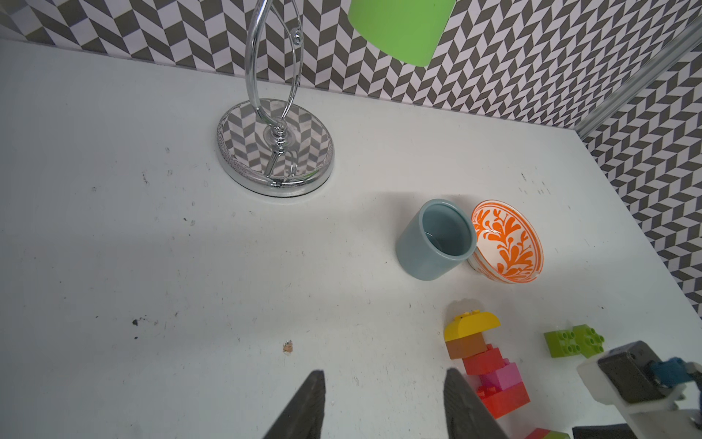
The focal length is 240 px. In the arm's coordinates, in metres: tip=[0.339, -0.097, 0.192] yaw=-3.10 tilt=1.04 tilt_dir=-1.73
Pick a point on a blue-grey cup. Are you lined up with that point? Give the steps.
Blue-grey cup: pixel (437, 252)
Spot straight below the gripper: (317, 385)
Gap right in the picture: about 0.106 m
Gap up in the picture: about 0.116 m
Picture right, in the arm's axes = (cos(yaw), sin(yaw)) = (cos(-3.10), sin(-3.10)) = (-0.999, -0.042)
Picture up, in the arm's axes = (-sin(yaw), cos(yaw)) = (0.042, -0.999)
Move = gap right * picture right + gap up * picture up = 0.106 * (-0.999, -0.042) + 0.116 * (0.042, -0.999) = (-0.101, -0.120) m
Goal = tip + move = (0.339, -0.097) + (-0.101, -0.120) = (0.238, -0.217) m
Distance to move = sqrt((-0.101)^2 + (-0.120)^2) = 0.157 m
Lined up (within 0.02 m)? 0.157 >= 0.02, so no
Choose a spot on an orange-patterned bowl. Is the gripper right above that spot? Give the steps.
Orange-patterned bowl: pixel (508, 256)
Spot straight below the gripper: (317, 385)
Gap right in the picture: about 0.261 m
Gap up in the picture: about 0.157 m
Picture right, in the arm's axes = (cos(yaw), sin(yaw)) = (cos(-3.10), sin(-3.10)) = (-0.999, -0.042)
Picture up, in the arm's axes = (-sin(yaw), cos(yaw)) = (0.042, -0.999)
Move = gap right * picture right + gap up * picture up = 0.261 * (-0.999, -0.042) + 0.157 * (0.042, -0.999) = (-0.254, -0.168) m
Goal = tip + move = (0.339, -0.097) + (-0.254, -0.168) = (0.085, -0.265) m
Distance to move = sqrt((-0.254)^2 + (-0.168)^2) = 0.305 m
Lined up (within 0.02 m)? 0.305 >= 0.02, so no
